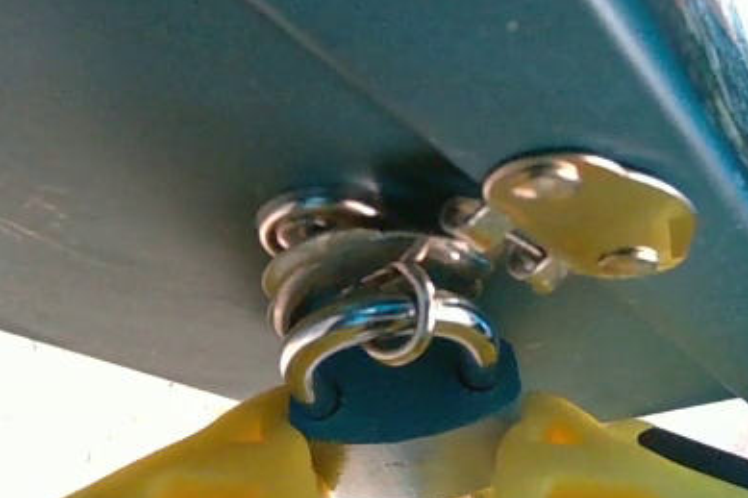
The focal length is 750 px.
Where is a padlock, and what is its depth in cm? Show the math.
Pixel: (400, 435)
Endpoints: (288, 414), (517, 382)
Apparent size = √((517 − 288)² + (414 − 382)²) = 231 px
Actual size ≈ 2.4 cm
Depth = focal length × actual size / apparent size = 750 × 2.4 / 231 = 7.8 cm
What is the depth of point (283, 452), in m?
0.07
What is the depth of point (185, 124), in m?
0.06
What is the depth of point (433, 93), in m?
0.05
